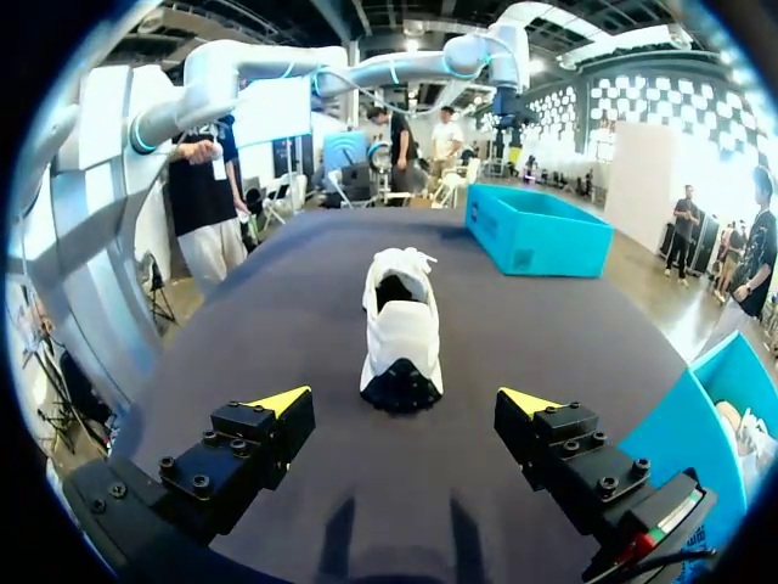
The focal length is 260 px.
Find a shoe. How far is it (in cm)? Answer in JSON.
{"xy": [400, 319], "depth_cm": 21.4}
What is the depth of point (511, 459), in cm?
20.3
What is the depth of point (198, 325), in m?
0.357
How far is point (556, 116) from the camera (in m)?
4.418
